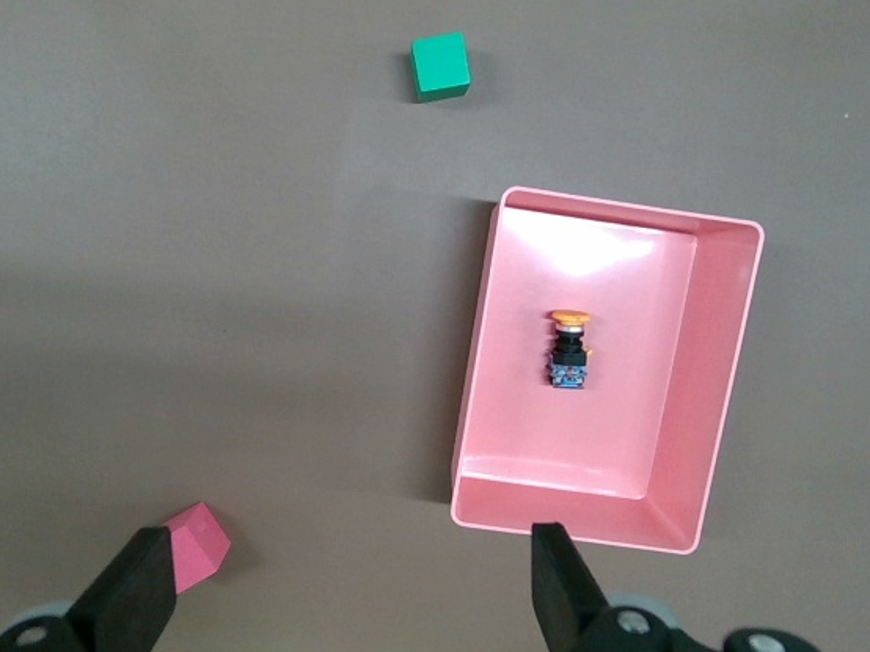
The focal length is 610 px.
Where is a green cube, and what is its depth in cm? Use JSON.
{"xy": [438, 68], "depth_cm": 57.4}
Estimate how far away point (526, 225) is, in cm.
63.9
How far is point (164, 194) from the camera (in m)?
0.64
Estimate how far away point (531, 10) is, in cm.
61.1
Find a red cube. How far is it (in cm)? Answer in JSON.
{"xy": [193, 544], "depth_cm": 61.6}
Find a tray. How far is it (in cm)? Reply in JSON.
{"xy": [473, 357], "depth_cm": 61.4}
